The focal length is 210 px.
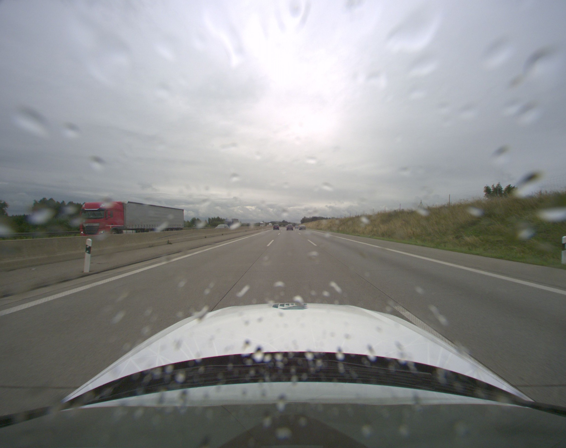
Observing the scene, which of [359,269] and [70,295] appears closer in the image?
[70,295]

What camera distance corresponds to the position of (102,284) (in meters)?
5.62

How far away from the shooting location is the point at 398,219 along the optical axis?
28.7 meters

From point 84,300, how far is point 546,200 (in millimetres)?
22466

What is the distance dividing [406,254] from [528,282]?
16.3 feet

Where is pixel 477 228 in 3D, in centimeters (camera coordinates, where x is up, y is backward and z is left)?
(-44, -1570, -1414)

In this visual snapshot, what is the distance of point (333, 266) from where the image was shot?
7.53 m

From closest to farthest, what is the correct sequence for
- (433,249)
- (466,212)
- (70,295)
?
(70,295) < (433,249) < (466,212)

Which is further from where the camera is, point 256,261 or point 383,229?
point 383,229

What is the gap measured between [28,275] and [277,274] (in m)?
7.33

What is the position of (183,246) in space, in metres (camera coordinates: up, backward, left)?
(-1.63, -14.58, 7.12)

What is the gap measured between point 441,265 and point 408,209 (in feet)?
82.1

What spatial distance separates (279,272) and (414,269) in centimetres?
437

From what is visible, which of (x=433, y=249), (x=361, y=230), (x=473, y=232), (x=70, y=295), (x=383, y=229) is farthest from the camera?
(x=361, y=230)

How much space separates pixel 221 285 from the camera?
5.40m

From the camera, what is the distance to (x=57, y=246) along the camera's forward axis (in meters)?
7.93

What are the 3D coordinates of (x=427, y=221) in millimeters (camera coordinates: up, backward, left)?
(189, -22393, -14833)

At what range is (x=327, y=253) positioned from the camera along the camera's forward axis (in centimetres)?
1089

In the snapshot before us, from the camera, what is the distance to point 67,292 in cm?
496

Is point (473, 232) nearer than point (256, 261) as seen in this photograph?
No

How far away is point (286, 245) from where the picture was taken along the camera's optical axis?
15673mm

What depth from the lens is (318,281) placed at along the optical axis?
223 inches

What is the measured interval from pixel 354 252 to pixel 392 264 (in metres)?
3.24
